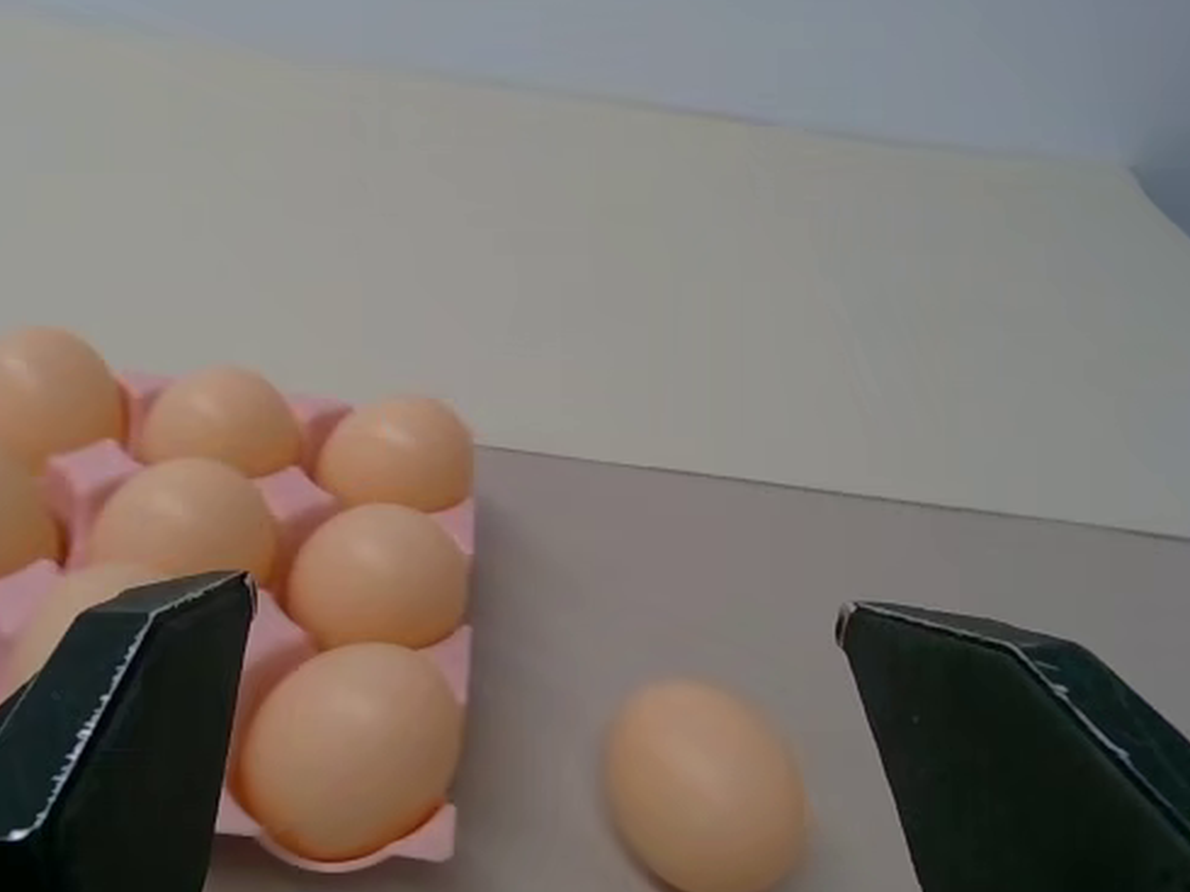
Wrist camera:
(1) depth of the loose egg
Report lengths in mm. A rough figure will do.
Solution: 189 mm.
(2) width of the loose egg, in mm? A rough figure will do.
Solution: About 48 mm, judging by the image.
